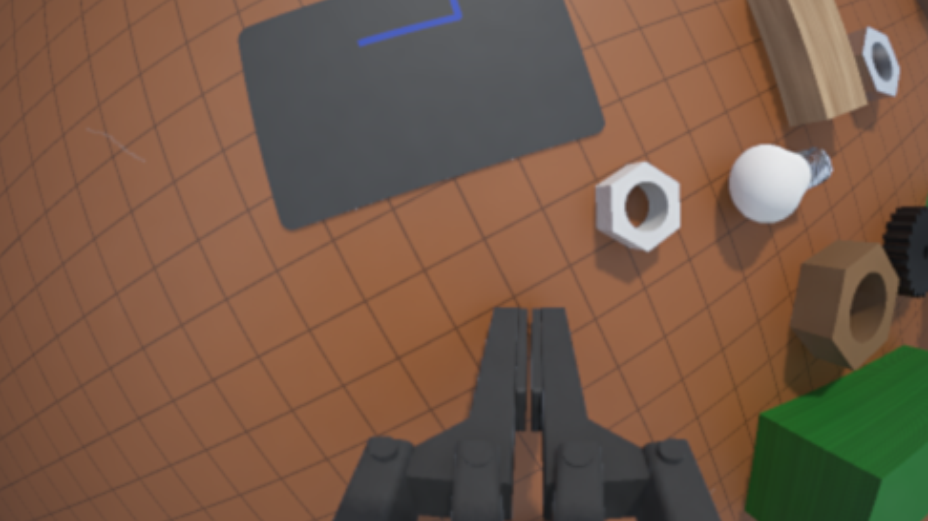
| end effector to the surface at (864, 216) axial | 2 inches |
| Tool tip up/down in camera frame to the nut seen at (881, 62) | up |
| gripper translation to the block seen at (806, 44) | 3 inches to the right; 3 inches up; 1 inch forward |
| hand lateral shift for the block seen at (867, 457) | 4 inches to the right |
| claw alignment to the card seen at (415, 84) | 1 inch to the left; 2 inches up |
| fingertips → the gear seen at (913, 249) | 6 inches |
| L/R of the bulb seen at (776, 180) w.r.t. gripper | right |
